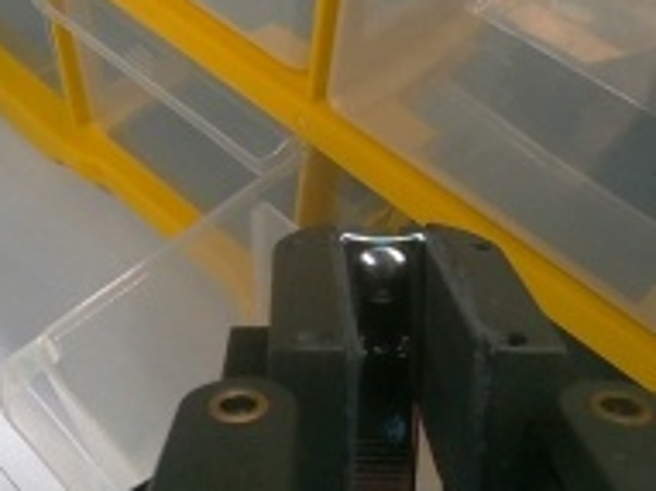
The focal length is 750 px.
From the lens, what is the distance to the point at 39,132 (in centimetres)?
30.9

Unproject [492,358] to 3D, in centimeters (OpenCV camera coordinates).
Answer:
(1.5, 1.0, 6.8)

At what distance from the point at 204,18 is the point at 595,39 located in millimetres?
114

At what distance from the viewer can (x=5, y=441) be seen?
252 mm

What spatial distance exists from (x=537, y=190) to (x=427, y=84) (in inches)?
1.28

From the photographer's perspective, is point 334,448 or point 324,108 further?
point 324,108

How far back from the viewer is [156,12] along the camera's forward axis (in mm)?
211

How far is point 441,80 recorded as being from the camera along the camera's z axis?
159 mm

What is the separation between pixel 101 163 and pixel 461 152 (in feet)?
0.583

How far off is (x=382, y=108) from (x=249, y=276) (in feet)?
0.232

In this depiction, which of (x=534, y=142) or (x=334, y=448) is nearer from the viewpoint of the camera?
(x=334, y=448)

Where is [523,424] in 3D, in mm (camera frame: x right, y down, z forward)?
(18, 17, 70)

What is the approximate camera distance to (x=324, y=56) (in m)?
0.176

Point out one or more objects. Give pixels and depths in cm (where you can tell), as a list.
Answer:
- open drawer [139,358]
- thin silver metal strip [376,427]: 9.2 cm

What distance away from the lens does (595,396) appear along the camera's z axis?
6.8 cm

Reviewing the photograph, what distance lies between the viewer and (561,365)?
0.068m

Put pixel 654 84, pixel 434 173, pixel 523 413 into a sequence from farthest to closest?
1. pixel 434 173
2. pixel 654 84
3. pixel 523 413

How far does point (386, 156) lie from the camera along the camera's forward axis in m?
0.182
